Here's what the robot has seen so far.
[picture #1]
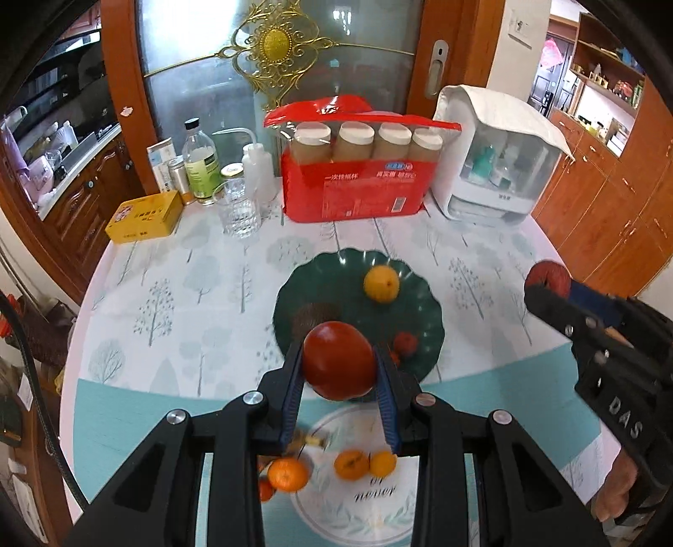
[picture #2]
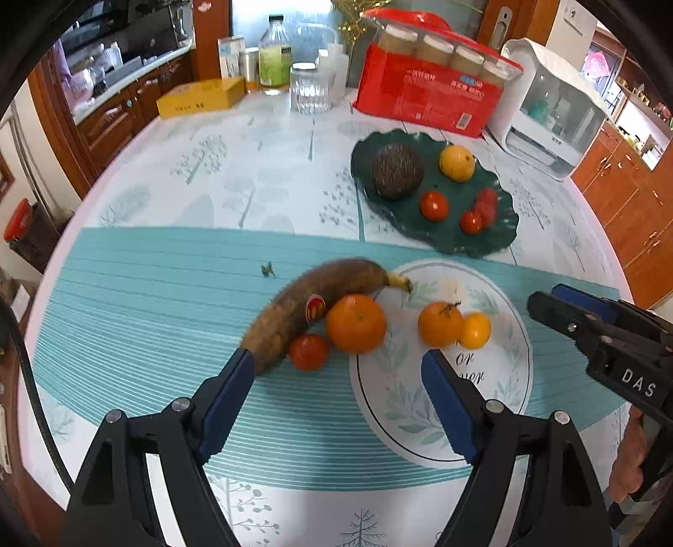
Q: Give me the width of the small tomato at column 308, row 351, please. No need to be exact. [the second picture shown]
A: 1 inch
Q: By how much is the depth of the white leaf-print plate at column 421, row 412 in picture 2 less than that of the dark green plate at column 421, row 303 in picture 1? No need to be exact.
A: 8 inches
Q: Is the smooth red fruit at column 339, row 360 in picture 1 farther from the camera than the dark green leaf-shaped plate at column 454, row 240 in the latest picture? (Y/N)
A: N
